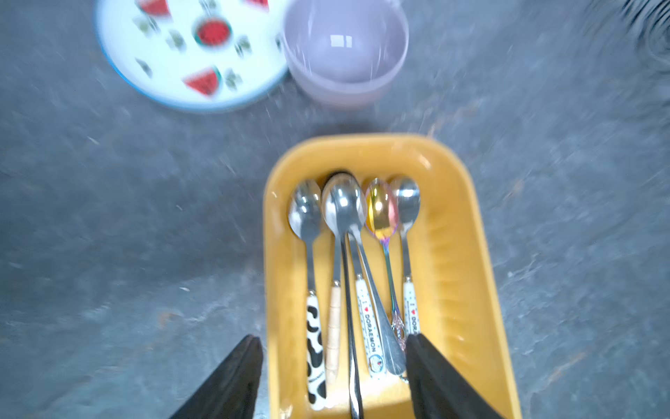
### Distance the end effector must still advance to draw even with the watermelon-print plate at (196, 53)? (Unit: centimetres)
24.1 centimetres

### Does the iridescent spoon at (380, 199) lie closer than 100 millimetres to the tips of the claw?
No

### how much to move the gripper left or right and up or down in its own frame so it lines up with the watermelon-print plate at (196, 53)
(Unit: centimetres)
Left: 14.9 centimetres, up: 11.8 centimetres

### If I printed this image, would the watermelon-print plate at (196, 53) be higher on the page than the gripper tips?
Yes

